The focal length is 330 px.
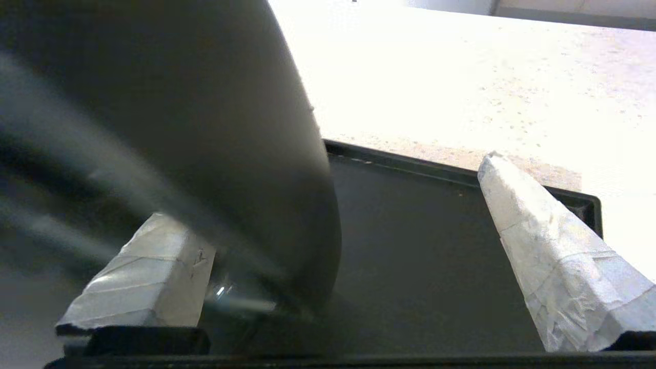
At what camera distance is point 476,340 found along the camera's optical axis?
7.83 inches

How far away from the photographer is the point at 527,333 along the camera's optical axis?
0.199m

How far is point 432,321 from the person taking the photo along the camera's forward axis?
0.208 meters

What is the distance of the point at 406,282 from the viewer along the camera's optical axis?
0.221 m

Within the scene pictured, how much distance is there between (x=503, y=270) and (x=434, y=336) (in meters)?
0.065

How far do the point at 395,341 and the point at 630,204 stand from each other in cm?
20.8

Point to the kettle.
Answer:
[204, 127]

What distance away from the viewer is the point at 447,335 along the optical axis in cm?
20.2

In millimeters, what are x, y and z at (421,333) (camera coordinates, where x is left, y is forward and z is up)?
(-57, 205, -92)

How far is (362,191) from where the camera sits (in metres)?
0.257

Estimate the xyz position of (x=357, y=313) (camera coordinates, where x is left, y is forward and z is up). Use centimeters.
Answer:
(-1.8, 21.5, -8.3)

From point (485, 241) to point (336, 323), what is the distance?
0.385ft

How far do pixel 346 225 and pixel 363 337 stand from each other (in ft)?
0.254

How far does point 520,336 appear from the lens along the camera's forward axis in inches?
7.80

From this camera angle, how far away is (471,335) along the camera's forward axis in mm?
201
